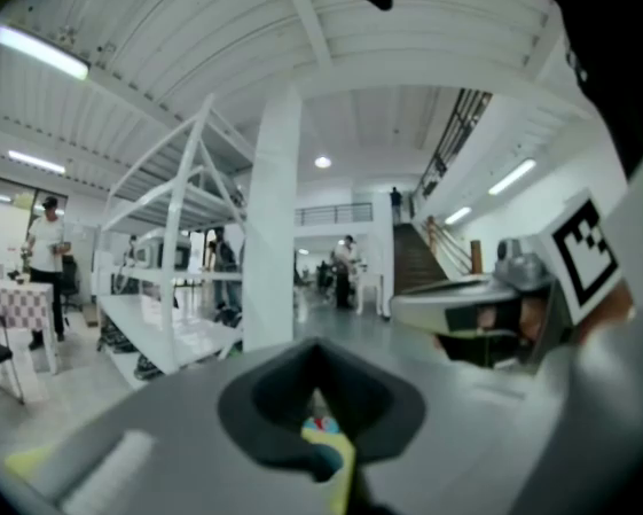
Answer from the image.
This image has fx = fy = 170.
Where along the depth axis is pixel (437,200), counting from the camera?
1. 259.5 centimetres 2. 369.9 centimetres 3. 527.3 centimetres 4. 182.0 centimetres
2
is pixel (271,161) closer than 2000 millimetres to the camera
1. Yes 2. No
1
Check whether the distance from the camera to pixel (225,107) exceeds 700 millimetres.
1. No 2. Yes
2
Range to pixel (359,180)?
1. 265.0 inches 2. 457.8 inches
1
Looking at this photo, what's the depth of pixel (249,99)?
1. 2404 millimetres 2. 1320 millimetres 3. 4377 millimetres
2
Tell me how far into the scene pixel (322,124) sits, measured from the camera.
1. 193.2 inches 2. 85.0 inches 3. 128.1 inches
1
